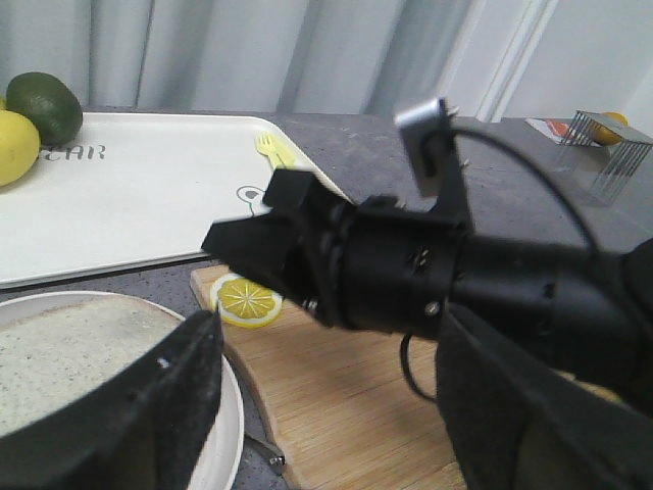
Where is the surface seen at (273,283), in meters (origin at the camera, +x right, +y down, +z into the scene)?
(-0.029, 0.033, 0.269)

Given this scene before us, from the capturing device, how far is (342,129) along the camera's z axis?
2.618 feet

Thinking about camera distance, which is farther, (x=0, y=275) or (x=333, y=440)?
(x=0, y=275)

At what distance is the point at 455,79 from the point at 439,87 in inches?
1.29

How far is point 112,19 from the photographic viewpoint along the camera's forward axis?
1.939 ft

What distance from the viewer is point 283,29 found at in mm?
731

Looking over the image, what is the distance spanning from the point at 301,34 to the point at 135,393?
0.740 m

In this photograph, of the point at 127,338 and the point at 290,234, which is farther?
the point at 127,338

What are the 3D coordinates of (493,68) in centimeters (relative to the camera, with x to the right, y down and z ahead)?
(32.5, -30.0, 98.5)

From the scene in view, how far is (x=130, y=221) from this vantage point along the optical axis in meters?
0.462

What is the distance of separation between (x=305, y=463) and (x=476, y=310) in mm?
161

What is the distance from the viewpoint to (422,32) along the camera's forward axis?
2.883 feet

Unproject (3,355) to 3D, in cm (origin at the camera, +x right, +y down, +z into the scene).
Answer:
(-19.3, 8.0, 30.1)

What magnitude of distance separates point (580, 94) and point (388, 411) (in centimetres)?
105.4

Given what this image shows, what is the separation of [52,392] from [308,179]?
0.670 feet

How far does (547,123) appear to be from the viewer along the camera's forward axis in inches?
44.80

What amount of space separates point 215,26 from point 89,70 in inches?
7.22

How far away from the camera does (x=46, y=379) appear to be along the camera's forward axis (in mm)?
296

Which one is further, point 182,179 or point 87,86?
point 87,86

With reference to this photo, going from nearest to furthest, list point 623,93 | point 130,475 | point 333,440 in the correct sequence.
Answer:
1. point 130,475
2. point 333,440
3. point 623,93

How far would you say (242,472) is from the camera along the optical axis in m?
0.306

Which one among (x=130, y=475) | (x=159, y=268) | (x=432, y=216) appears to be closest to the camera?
(x=130, y=475)

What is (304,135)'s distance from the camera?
73.9 centimetres
